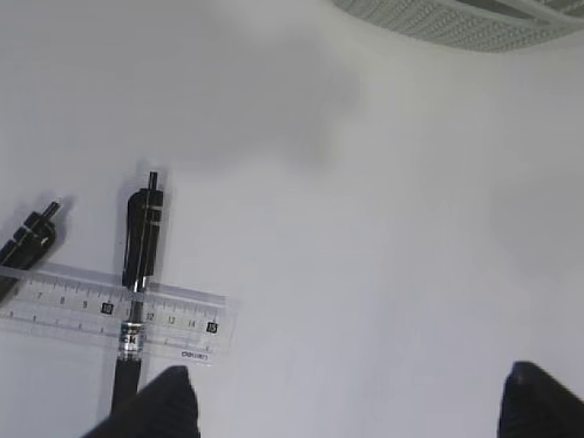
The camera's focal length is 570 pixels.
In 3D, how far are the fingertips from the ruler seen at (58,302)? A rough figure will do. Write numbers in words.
Two hundred ten millimetres

